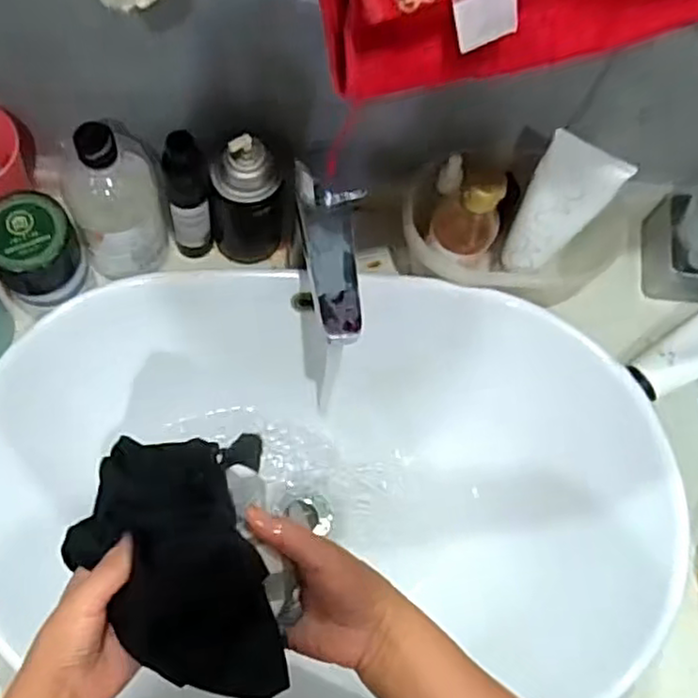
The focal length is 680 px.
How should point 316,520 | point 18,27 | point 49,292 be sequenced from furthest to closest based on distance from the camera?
point 316,520 > point 49,292 > point 18,27

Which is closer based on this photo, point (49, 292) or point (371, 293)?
point (49, 292)

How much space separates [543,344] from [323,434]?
0.22m

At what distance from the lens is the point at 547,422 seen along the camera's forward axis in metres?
0.64

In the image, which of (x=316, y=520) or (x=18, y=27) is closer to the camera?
(x=18, y=27)

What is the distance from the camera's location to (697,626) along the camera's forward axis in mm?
598

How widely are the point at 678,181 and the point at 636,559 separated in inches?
14.24

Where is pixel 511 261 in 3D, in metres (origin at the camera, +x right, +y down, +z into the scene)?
(0.138, -0.071, 0.663)

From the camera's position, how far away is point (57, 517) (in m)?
0.56

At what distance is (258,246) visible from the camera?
2.205ft

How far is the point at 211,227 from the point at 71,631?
0.39 m

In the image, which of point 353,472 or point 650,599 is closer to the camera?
point 650,599

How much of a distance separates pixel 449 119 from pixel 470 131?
2.3 centimetres

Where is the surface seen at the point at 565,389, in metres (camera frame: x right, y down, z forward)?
(0.181, 0.043, 0.629)

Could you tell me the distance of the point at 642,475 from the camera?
58.6 centimetres

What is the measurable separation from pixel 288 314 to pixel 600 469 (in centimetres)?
30.1

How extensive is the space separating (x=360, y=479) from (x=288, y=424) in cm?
9.1

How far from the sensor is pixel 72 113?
0.58m

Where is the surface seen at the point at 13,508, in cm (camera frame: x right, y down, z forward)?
(-28.5, 13.6, 52.8)

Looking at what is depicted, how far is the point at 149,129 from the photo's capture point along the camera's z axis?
1.944ft

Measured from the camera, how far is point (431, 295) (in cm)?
67.8

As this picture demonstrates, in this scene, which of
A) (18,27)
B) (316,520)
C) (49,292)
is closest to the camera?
(18,27)

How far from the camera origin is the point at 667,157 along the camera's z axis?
71.1 cm
